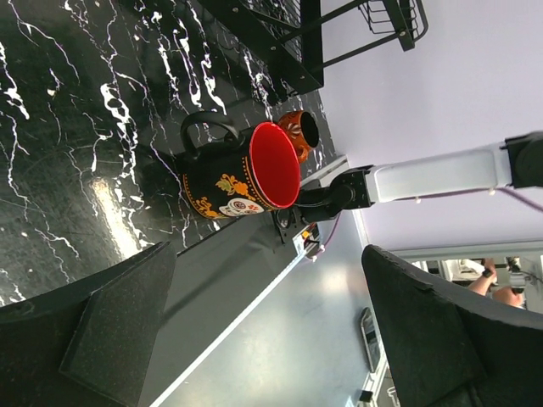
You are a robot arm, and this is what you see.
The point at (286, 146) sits 17 inches from the camera.
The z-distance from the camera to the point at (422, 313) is 4 inches.
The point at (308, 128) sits 25 inches from the camera.
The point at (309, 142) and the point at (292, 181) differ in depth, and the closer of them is the point at (292, 181).
